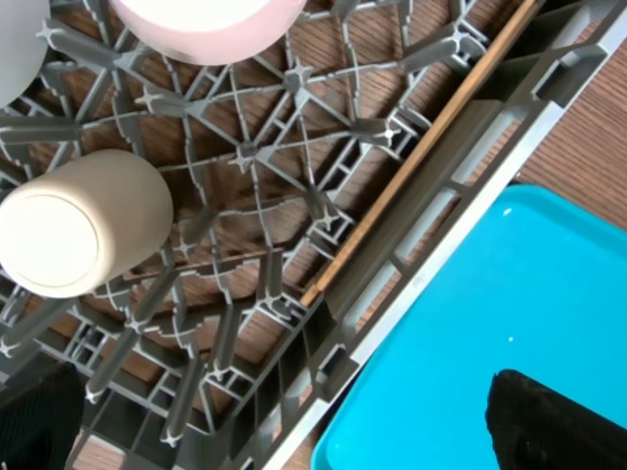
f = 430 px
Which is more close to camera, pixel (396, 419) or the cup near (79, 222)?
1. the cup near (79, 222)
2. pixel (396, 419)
1. the cup near (79, 222)
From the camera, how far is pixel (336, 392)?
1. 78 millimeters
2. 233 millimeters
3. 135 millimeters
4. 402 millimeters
2. 233 millimeters
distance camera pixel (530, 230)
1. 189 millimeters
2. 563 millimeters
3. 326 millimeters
3. 326 millimeters
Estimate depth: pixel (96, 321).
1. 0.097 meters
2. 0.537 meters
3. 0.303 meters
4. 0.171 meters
3. 0.303 meters
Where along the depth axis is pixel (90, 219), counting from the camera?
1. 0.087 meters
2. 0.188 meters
2. 0.188 meters
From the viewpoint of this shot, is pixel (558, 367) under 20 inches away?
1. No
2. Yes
2. Yes
